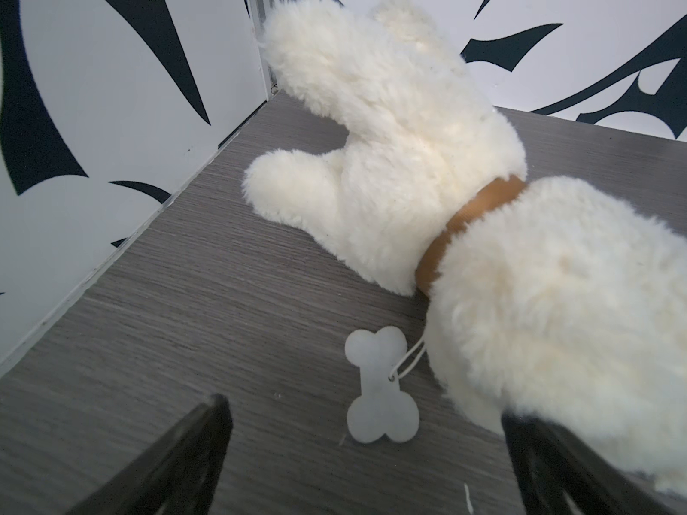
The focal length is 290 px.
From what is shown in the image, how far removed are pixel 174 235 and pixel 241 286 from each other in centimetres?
7.4

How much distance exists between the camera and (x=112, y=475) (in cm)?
13.8

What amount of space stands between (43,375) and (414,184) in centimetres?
21.3

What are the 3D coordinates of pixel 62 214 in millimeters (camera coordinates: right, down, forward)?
(-227, -33, 248)

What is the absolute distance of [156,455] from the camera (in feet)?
0.257

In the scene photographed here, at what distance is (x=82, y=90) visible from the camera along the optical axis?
238 millimetres

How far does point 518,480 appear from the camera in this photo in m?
0.081

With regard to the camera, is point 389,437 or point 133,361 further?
point 133,361

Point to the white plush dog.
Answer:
(566, 312)

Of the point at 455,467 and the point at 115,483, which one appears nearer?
the point at 115,483

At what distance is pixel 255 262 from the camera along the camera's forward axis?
8.03 inches

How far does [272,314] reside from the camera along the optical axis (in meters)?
0.180

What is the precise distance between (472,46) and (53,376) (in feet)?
1.500

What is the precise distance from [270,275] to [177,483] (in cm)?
12.1

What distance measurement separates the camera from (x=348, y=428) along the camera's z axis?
0.144 meters

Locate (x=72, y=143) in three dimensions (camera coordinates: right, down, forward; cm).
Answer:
(-21.5, -8.5, 24.1)

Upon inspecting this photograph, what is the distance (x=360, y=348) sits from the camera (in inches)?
6.41

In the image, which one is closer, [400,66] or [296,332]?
[400,66]
